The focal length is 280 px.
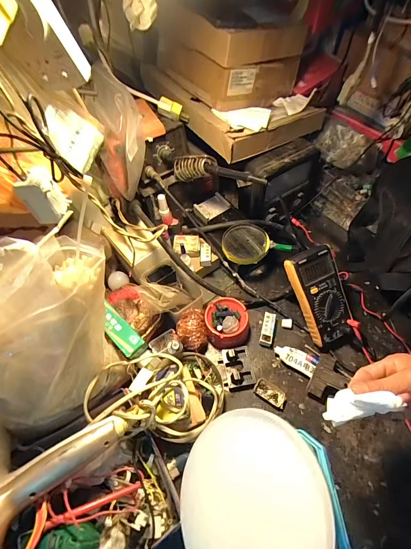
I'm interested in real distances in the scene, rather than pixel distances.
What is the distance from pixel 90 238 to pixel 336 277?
1.457 feet

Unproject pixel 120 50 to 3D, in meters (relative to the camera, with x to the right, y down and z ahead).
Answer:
(-0.212, -0.556, 0.708)

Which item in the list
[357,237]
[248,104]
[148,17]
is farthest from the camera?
[357,237]

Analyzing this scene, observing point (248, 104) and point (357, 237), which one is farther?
point (357, 237)

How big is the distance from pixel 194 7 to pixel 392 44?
1.160 feet

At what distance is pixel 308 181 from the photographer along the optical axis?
616mm

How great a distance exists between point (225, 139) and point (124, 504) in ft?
1.890

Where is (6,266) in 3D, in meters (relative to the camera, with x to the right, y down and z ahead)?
(-0.163, -0.006, 0.235)

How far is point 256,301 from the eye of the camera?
22.14 inches

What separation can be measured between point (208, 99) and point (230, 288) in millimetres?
377

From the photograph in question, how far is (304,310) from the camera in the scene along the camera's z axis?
502 mm

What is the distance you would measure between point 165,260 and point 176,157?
201mm

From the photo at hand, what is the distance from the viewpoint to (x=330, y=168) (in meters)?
0.644

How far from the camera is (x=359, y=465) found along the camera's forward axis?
416 millimetres

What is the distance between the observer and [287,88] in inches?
23.23

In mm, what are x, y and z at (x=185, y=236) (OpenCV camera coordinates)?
(-42, -80, 597)

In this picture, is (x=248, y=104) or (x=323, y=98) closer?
(x=248, y=104)

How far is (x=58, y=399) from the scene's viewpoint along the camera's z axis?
35.3 centimetres

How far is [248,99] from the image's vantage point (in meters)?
0.541

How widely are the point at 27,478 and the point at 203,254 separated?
42.2cm

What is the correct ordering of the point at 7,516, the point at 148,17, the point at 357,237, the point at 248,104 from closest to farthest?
the point at 7,516 → the point at 148,17 → the point at 248,104 → the point at 357,237

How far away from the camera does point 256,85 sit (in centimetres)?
54.6
